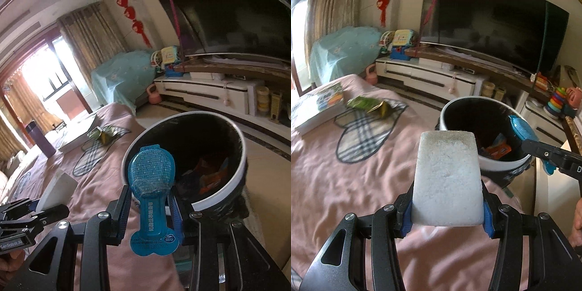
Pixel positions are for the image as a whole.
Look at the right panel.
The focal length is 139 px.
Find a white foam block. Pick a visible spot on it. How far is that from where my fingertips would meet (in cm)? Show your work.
Where the fingertips would meet: pixel (446, 183), depth: about 13.1 cm
White foam block: pixel (446, 179), depth: about 9.4 cm
Forward = object depth - fingertip depth = 9.4 - 13.1 = -3.7 cm
Right of the fingertips: about 0.1 cm
Down from the fingertips: about -1.2 cm
Distance = sqrt(forward^2 + right^2 + down^2) = sqrt((-3.7)^2 + 0.1^2 + (-1.2)^2) = 3.9 cm
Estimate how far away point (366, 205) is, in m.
0.154
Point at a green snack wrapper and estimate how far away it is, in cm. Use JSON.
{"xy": [368, 105], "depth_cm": 25.8}
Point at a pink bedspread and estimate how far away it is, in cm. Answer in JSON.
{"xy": [330, 179], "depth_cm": 16.3}
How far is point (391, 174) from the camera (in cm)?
19.2
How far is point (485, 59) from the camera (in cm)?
94.7
